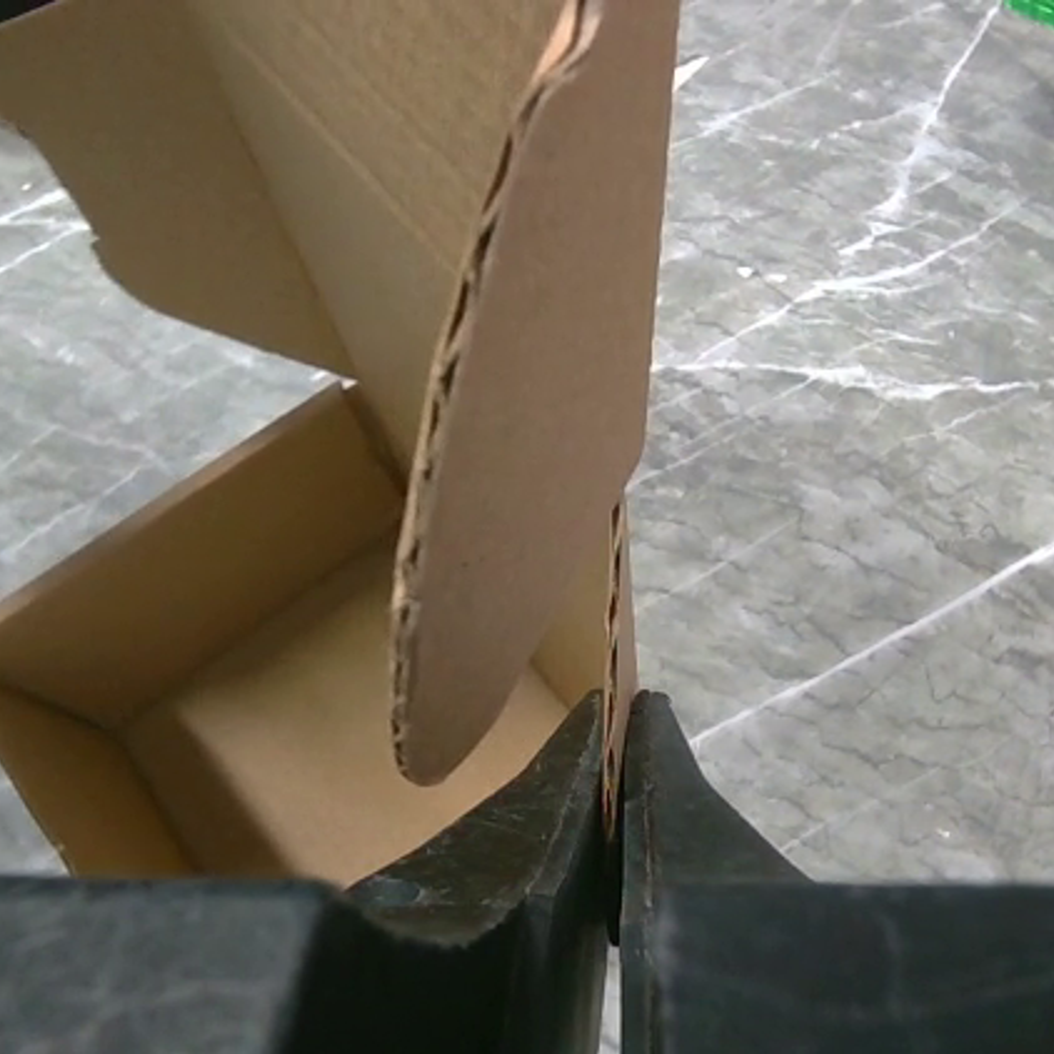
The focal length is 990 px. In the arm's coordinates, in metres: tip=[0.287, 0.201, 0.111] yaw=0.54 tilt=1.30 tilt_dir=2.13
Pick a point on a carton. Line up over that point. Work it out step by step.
Carton: pixel (298, 663)
Where the gripper would land: (666, 841)
Error right in the image ≈ -0.097 m
Error up in the image ≈ 0.046 m
Image right, in the arm's axes = (cos(yaw), sin(yaw)) = (cos(0.54), sin(0.54)) = (0.858, 0.514)
Image up, in the arm's axes = (-sin(yaw), cos(yaw)) = (-0.514, 0.858)
Move = error right * image right + error up * image up = -0.097 * (0.858, 0.514) + 0.046 * (-0.514, 0.858) = (-0.107, -0.010) m
Goal = tip + move = (0.287, 0.201) + (-0.107, -0.010) = (0.180, 0.191) m
Length of the move = sqrt((-0.107)^2 + (-0.010)^2) = 0.107 m
Lined up before the move (within 0.02 m)? 0.107 >= 0.02, so no
